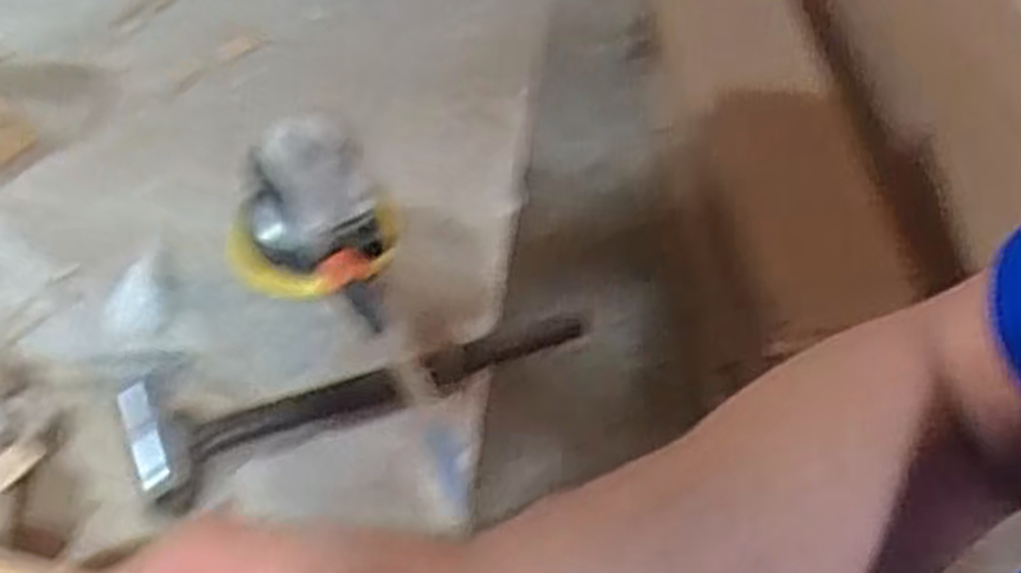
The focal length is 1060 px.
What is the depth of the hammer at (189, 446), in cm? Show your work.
Edges: (117, 403), (585, 332)
Real span across the line of sight ≈ 30.0 cm
Span in the image = √((585 − 117)² + (403 − 332)²) = 473 px
Distance from the camera = focal length × real span / span in the image = 1060 × 30.0 / 473 = 67.2 cm
